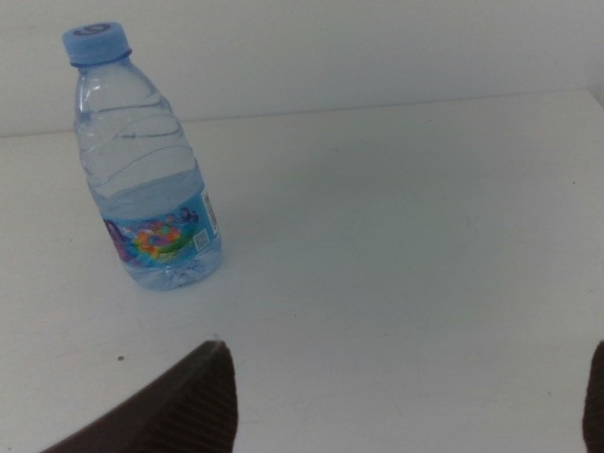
- Which way is the bottle, left or right of the gripper jaws?
- Should be left.
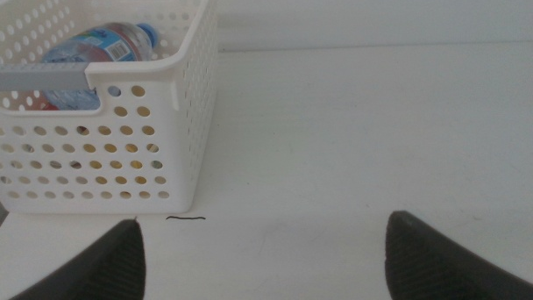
- Which way is the blue label, left or right of the gripper jaws?
- Should be left.
